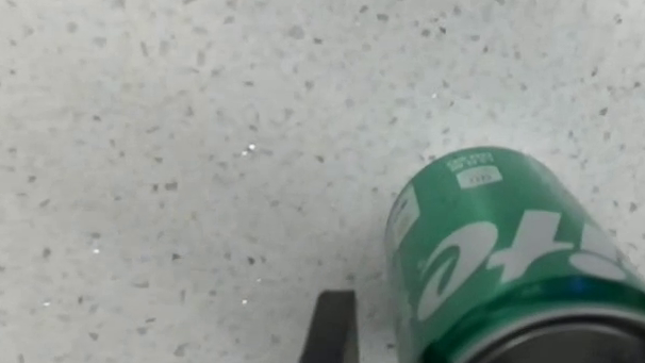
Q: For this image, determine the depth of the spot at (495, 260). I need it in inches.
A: Roughly 5.9 in
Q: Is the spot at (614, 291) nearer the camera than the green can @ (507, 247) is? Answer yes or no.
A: Yes
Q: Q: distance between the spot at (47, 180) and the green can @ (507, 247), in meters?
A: Roughly 0.138 m
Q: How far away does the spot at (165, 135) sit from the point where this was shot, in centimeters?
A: Roughly 22.4 cm
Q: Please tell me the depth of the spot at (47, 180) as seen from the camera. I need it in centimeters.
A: Roughly 22.9 cm
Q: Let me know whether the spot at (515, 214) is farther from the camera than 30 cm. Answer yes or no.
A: No
